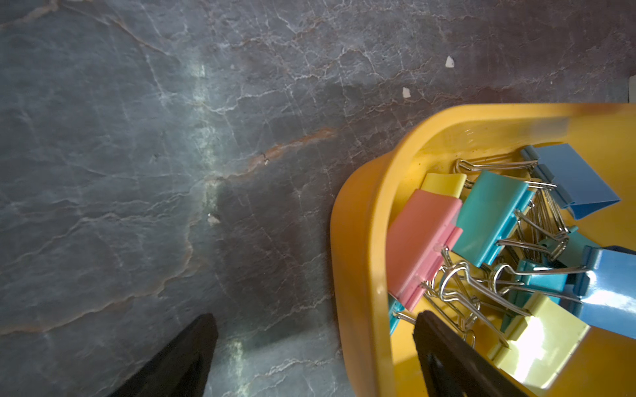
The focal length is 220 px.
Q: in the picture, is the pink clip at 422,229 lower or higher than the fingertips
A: Higher
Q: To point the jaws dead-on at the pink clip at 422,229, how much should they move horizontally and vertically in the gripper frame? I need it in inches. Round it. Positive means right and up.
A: 2, 1
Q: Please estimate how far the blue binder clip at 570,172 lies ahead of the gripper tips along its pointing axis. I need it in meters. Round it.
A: 0.08
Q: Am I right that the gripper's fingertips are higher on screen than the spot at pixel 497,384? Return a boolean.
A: True
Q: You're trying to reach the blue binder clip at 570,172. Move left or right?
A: right
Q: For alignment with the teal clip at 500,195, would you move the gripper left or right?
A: right
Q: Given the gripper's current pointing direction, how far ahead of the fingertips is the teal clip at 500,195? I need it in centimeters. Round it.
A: 5
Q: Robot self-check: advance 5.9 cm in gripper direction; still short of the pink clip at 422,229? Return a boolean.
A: False
